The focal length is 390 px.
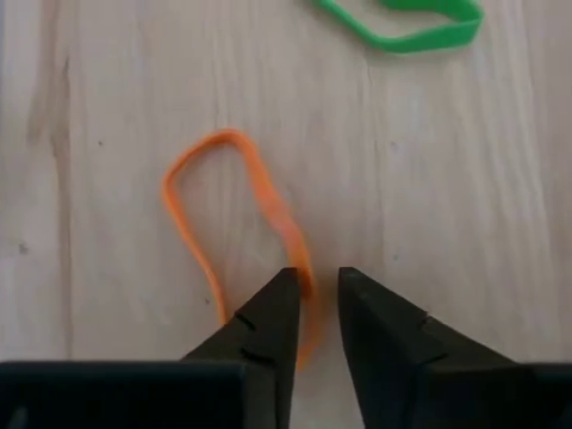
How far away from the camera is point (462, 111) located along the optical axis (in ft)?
0.321

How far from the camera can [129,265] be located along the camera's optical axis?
0.100m

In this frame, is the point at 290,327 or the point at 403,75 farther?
the point at 403,75

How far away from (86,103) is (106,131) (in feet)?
0.034

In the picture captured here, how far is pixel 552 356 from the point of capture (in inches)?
3.69

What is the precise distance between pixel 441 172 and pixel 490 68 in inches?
1.15

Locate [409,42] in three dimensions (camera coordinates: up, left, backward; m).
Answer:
(0.043, -0.031, -0.097)

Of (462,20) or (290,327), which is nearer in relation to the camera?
(290,327)

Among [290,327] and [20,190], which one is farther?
[20,190]

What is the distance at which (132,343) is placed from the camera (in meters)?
0.098

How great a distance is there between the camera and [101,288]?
10.0cm

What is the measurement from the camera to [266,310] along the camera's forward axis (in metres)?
0.077

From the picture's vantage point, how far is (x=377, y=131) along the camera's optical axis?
98 millimetres

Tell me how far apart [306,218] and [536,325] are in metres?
0.062

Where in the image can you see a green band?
(402, 28)

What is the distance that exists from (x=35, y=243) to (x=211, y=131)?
2.32 inches

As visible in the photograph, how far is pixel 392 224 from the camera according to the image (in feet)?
0.318

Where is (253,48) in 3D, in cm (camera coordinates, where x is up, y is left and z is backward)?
(4.4, 0.9, -10.1)
